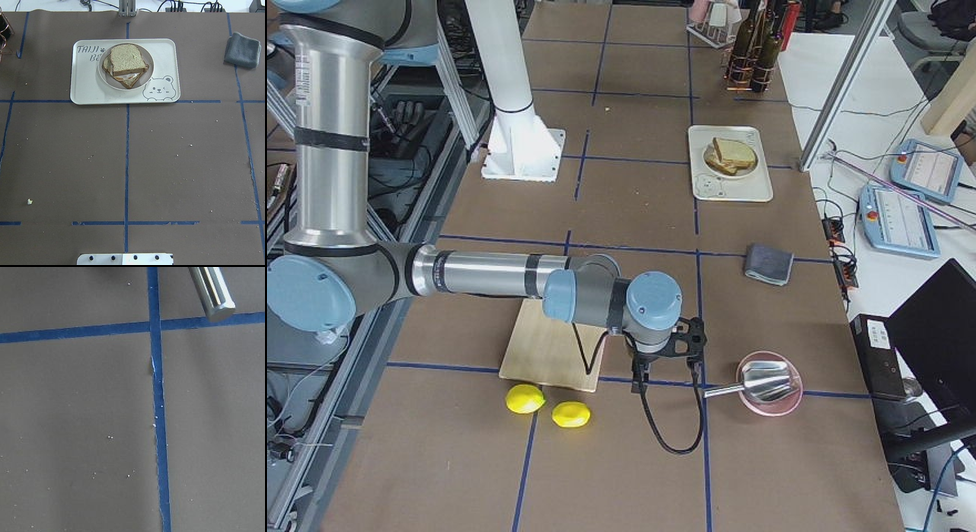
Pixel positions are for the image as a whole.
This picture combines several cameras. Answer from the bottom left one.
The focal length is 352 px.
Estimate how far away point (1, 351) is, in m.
0.350
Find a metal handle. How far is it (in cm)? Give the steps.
Pixel: (205, 278)
Edge pixels: (193, 280), (220, 270)
Span in the image = √((220 - 193)² + (280 - 270)²) = 29 px
Real span ≈ 1.8 cm
Depth = focal length · real span / span in the image = 352 · 1.8 / 29 = 21.8 cm
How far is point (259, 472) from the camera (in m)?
0.331
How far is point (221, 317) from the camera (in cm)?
22.4
